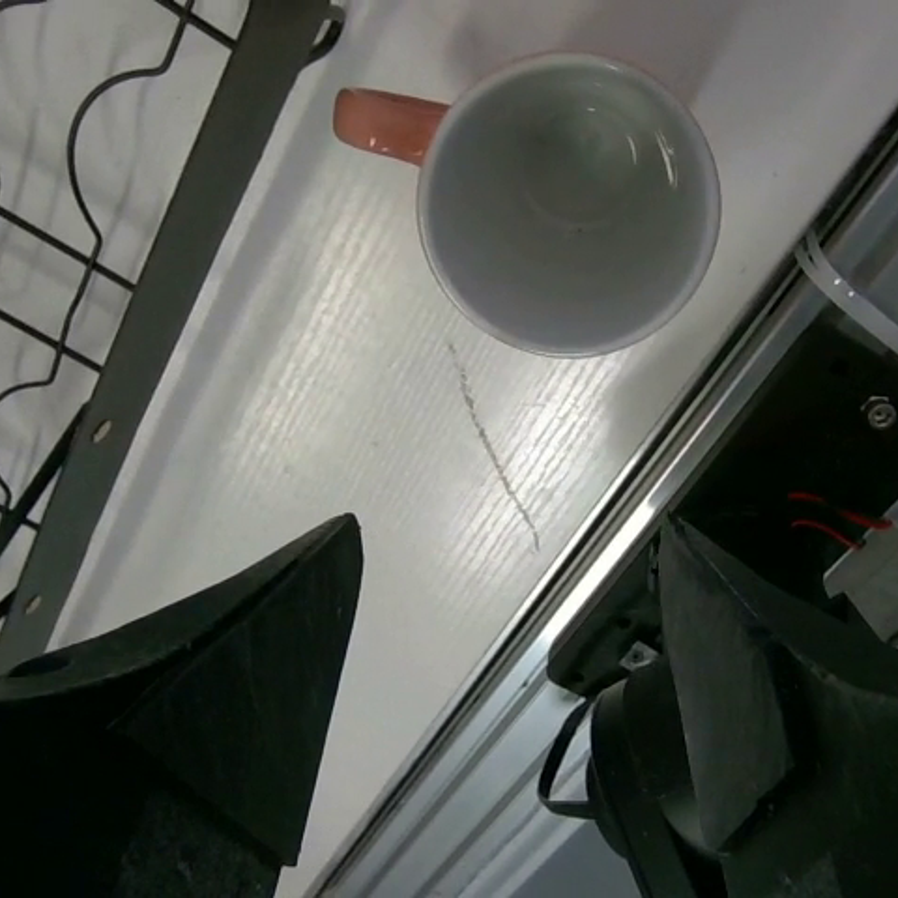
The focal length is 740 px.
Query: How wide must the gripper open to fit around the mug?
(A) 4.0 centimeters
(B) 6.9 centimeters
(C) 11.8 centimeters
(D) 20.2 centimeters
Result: (B) 6.9 centimeters
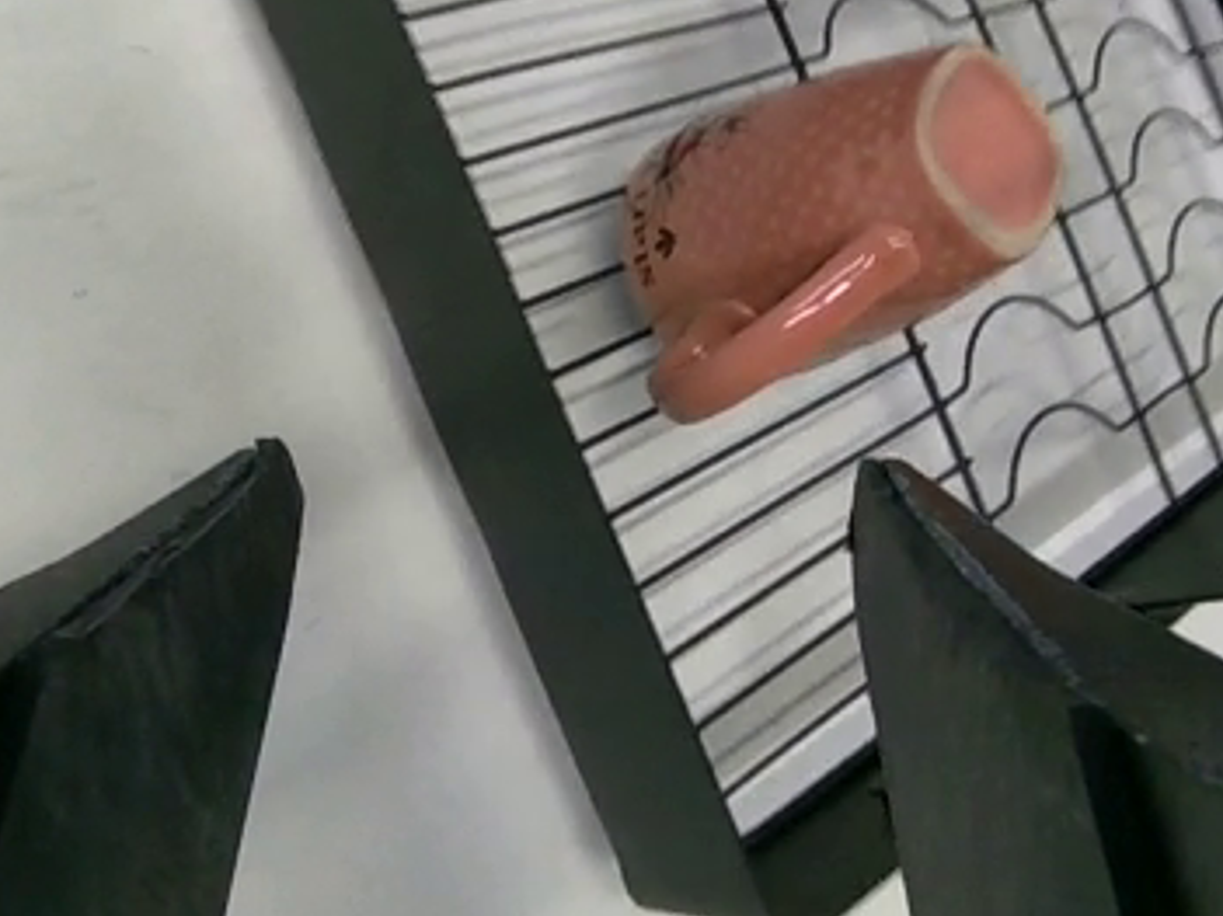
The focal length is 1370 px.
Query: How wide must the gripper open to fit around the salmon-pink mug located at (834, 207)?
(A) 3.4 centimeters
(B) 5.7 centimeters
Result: (B) 5.7 centimeters
